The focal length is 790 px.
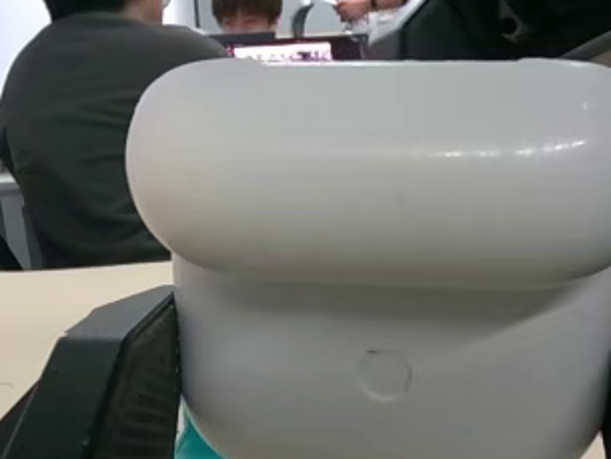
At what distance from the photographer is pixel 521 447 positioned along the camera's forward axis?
0.287 ft

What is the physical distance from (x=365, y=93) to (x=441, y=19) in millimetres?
104

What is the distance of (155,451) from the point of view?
0.082 metres

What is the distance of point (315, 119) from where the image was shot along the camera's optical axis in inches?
3.19

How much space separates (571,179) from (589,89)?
0.011m

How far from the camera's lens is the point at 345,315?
0.088m

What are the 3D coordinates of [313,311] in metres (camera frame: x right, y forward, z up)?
(0.001, 0.088, -0.009)

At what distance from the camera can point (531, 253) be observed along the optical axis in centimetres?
7.7

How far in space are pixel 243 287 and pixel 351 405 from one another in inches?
0.74

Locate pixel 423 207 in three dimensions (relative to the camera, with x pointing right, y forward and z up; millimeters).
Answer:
(12, 77, 2)

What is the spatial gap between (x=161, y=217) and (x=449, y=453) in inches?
1.69

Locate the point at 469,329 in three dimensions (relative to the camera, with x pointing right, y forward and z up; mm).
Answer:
(18, 85, -11)

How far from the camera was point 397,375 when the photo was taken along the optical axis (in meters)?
0.089

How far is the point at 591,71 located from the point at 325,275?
3.5 cm

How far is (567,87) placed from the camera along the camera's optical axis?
0.080 metres

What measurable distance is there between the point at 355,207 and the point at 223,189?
1.4 centimetres

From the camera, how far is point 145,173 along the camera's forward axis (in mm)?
84

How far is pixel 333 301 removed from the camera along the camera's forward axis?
8.7 cm
